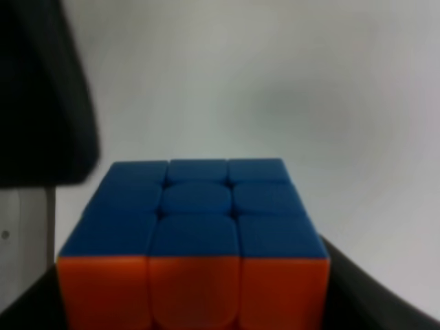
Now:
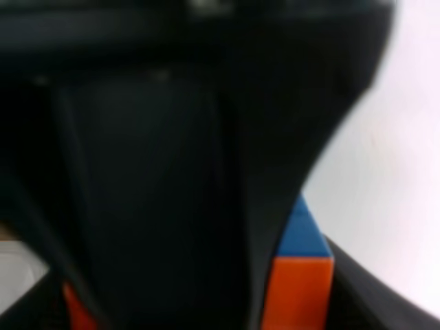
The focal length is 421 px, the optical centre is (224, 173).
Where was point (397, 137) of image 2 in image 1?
[397, 28]
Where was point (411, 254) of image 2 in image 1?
[406, 157]
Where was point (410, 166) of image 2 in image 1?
[410, 60]
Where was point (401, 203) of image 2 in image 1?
[398, 102]
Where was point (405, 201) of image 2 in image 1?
[403, 100]
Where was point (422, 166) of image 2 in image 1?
[424, 59]
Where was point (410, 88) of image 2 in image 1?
out of view
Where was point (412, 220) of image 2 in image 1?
[410, 120]
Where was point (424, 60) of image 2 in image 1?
out of view
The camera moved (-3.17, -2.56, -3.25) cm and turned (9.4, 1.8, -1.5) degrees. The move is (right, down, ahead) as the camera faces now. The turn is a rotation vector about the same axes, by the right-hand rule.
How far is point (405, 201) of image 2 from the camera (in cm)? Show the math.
Same point in image 1: (403, 100)
Lens distortion: small
Corrected for the turn = (403, 100) rotated by (-9.4, -1.8, 1.5) degrees = (386, 175)
Shift in y = 175 - 201 = -26 px
Pixels from centre = 175 - 173 = 2 px
Depth = (focal length * move down - pixels from centre * move ahead) / shift = (421 * (-2.56) - 2 * (-3.25)) / (-26) = (-1077.76 - (-6.5)) / (-26) = -1071.26 / (-26) = 41.2 cm
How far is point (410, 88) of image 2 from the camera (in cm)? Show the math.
Same point in image 1: out of view, so can't triangulate
Depth: about 46.3 cm
